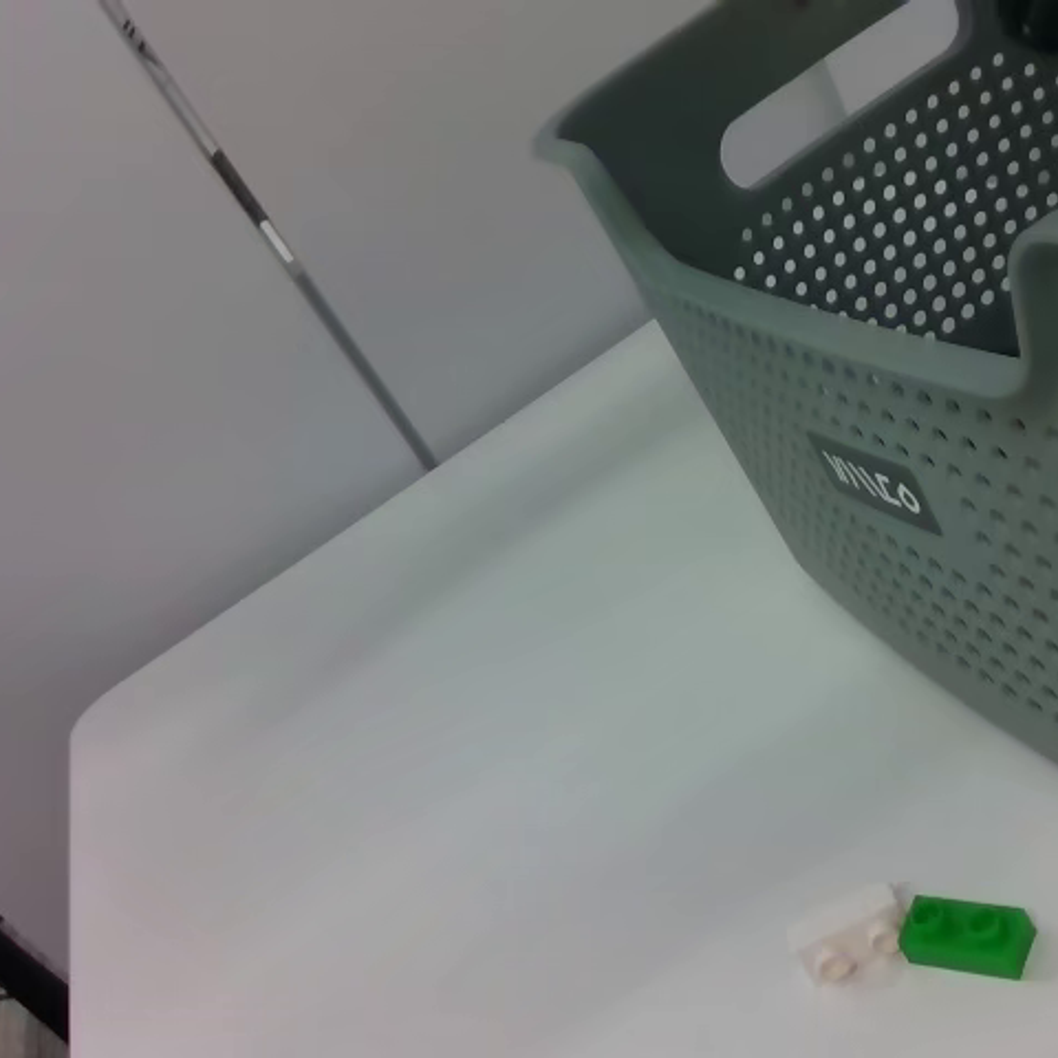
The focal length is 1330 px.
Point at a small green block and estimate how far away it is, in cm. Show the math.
Pixel: (951, 935)
Opposite edges: (901, 927), (1030, 945)
Size in the image = √((1030 - 901)² + (945 - 927)²) = 130 px
True size ≈ 3.3 cm
Distance from the camera = focal length × true size / size in the image = 1330 × 3.3 / 130 = 33.8 cm
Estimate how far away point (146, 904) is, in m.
0.567
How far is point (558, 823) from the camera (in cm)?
47.5
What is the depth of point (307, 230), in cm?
74.1
